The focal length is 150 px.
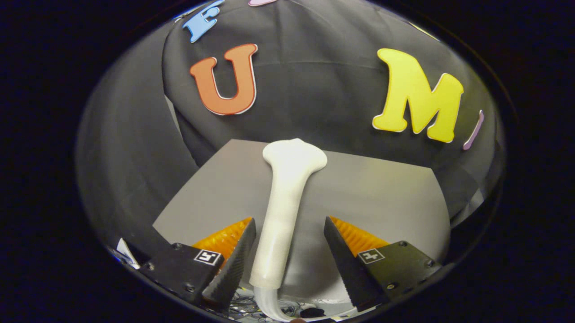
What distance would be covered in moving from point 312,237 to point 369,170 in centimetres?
14.1

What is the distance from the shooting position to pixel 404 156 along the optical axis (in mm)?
360

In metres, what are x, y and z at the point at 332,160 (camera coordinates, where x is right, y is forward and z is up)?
(0.063, 0.218, 0.005)

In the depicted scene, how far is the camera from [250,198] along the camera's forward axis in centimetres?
16.6

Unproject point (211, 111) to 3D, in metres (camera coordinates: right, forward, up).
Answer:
(-0.282, 0.421, 0.211)

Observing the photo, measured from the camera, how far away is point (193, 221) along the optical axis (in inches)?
5.28

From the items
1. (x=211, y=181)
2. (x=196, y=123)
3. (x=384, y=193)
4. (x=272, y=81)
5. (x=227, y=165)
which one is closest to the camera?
(x=384, y=193)

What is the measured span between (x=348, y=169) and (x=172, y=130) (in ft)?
2.220

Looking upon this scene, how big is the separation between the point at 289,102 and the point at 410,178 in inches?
13.63

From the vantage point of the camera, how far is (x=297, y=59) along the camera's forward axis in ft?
0.860

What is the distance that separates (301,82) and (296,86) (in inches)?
0.72

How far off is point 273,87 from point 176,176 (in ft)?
2.014

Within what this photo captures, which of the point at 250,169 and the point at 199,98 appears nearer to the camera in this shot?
the point at 250,169

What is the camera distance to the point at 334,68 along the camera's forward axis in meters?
0.262

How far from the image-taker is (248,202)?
0.161m

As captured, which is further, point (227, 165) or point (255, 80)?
point (255, 80)

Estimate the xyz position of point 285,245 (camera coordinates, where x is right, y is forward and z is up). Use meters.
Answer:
(-0.005, 0.107, -0.082)

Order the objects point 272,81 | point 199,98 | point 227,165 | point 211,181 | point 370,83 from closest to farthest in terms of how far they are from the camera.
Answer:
point 211,181
point 227,165
point 370,83
point 272,81
point 199,98

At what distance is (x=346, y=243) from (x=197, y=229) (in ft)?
0.523

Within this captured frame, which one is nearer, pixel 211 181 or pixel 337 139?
pixel 211 181

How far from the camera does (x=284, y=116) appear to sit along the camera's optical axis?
39.2 centimetres

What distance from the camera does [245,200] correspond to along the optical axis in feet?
0.537

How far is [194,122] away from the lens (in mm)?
459
